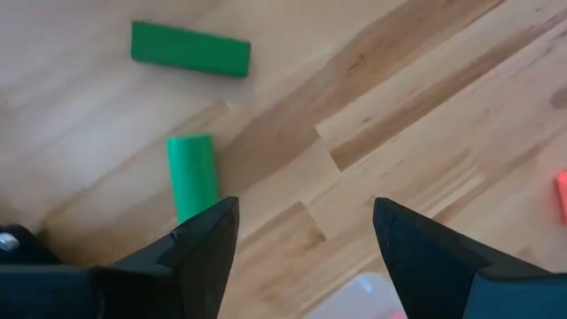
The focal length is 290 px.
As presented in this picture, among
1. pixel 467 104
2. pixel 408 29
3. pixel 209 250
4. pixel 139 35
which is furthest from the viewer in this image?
pixel 467 104

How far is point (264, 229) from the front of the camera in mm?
231

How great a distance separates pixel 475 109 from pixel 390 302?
19.3 cm

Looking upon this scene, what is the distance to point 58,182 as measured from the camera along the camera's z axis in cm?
19.4

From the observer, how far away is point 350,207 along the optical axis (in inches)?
9.59

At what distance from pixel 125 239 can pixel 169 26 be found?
15.5 centimetres

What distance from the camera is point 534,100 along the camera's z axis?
26.3 cm

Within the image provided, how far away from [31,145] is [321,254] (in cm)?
22.5

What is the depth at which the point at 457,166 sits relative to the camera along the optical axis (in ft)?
0.846

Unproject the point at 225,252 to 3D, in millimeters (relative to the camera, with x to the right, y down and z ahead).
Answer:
(-18, 28, 88)

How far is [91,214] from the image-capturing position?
0.203m

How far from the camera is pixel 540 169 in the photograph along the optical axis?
279 millimetres

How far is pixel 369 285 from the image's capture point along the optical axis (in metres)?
0.261

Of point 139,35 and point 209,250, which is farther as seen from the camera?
point 139,35

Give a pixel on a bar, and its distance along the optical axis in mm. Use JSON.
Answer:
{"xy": [190, 49], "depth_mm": 185}

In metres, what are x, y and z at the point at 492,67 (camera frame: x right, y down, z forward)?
(0.180, -0.082, 0.248)

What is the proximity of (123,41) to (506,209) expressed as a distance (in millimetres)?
359
